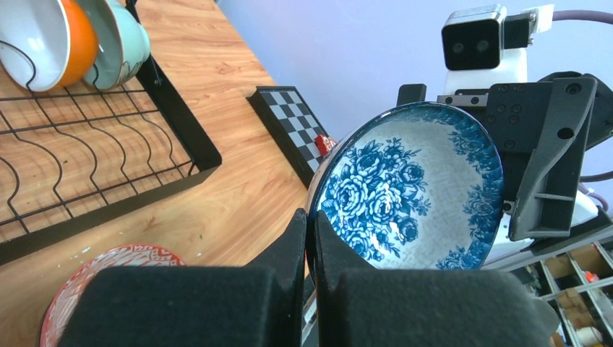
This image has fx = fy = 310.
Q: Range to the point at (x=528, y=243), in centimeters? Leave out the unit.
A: 49.8
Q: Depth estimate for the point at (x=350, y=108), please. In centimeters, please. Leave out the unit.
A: 80.6
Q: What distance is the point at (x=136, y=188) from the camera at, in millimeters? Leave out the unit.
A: 389
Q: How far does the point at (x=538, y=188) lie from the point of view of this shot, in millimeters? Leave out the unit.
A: 176
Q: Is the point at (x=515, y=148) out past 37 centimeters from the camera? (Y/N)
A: N
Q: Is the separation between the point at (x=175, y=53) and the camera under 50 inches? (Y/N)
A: Y
